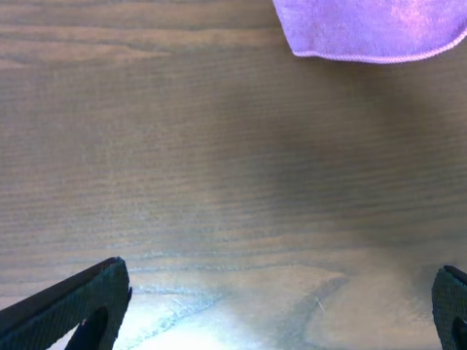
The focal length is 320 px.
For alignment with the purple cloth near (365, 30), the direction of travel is right.
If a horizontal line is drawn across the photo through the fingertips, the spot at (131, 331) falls below it.
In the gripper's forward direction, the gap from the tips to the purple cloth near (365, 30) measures 18 cm.
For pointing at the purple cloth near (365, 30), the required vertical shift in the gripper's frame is up.
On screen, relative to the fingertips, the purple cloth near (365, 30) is higher.
